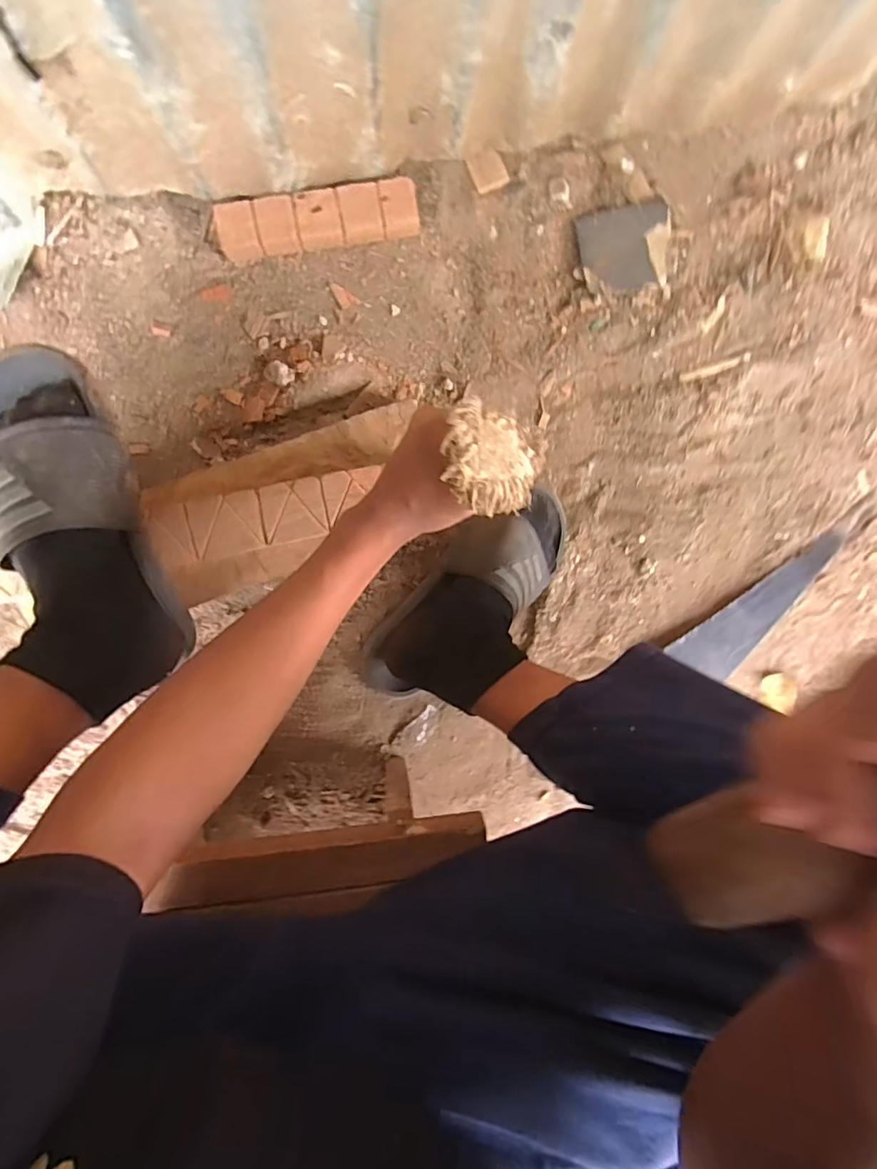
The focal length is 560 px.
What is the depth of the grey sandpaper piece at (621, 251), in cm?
57.3
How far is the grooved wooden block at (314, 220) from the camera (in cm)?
53.3
